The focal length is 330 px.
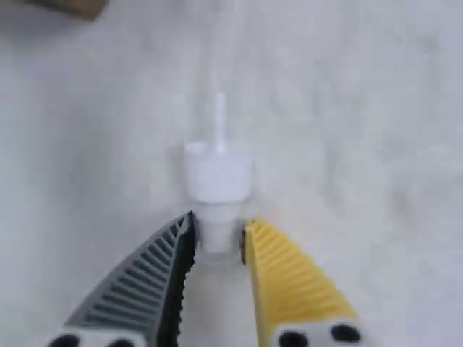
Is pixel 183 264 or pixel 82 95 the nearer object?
pixel 183 264

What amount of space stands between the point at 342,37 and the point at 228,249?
9.1 centimetres

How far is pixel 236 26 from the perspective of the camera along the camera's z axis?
124 mm

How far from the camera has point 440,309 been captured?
0.13 m

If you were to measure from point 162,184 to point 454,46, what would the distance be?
0.12 m

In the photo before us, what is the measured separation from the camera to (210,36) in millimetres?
127

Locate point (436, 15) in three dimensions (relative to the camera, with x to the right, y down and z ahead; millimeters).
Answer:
(69, -54, 110)

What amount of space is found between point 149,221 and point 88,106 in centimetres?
5.7

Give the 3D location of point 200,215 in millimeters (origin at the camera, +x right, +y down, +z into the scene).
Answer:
(-13, 16, 129)

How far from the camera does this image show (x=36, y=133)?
0.15 metres

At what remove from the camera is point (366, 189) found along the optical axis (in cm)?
12.8

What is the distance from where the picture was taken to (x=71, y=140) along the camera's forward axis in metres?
0.15

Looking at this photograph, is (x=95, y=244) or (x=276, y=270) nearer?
(x=276, y=270)

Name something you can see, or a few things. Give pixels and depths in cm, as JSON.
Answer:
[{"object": "thin dip tube", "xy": [219, 116], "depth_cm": 13.2}]

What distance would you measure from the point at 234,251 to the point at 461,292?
0.291 ft

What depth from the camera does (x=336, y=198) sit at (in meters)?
0.13

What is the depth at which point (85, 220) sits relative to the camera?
15.2 cm
